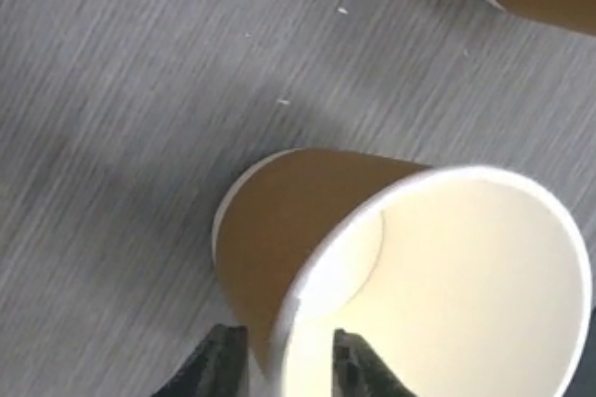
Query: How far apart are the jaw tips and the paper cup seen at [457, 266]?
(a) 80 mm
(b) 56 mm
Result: a
